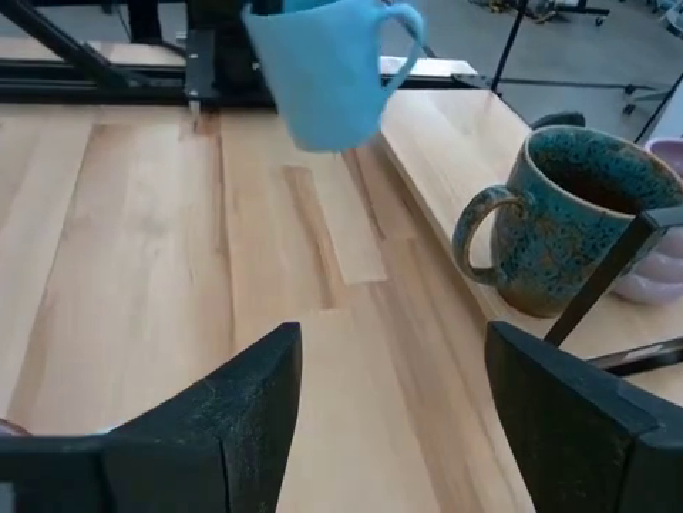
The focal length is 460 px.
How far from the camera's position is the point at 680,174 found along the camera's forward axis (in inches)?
13.21

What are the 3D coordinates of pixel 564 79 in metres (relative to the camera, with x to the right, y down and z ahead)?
(1.490, -1.185, 3.032)

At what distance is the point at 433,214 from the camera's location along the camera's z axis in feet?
1.36

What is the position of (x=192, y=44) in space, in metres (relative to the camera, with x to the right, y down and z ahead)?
(-0.198, -0.282, 0.622)

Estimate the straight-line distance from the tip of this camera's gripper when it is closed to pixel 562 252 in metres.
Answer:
0.21

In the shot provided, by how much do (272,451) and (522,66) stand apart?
353.0 cm

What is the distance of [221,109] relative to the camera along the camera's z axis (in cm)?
58.2

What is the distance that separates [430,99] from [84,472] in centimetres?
60.4

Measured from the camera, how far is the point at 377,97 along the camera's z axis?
340mm

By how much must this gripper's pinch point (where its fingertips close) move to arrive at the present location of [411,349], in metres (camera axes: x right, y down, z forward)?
(0.041, 0.054, 0.250)

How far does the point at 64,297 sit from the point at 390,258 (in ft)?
0.88

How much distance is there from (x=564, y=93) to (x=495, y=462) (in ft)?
10.38

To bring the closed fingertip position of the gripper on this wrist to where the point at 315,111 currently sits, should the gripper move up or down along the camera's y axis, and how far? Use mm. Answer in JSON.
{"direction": "up", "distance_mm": 124}

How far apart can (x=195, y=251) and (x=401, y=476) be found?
0.25m

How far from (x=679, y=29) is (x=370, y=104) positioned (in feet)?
10.53

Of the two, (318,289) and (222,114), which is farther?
(222,114)

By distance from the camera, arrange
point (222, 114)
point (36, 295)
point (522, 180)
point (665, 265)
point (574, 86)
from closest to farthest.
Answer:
point (522, 180)
point (665, 265)
point (36, 295)
point (222, 114)
point (574, 86)

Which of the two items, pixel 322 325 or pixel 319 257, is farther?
pixel 319 257

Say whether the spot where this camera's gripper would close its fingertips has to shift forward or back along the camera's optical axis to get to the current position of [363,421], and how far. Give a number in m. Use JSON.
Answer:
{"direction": "forward", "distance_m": 0.203}

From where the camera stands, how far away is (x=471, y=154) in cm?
49.7

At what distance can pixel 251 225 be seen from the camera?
0.44 metres

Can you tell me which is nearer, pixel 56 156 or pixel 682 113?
pixel 56 156

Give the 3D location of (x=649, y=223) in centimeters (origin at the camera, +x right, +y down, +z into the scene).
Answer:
(14.3, -1.5, 20.8)

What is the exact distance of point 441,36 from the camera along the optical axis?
3.29 metres

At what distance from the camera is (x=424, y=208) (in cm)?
42.9

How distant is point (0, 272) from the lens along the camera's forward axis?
0.36 metres

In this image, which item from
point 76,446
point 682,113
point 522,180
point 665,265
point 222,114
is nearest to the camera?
point 76,446
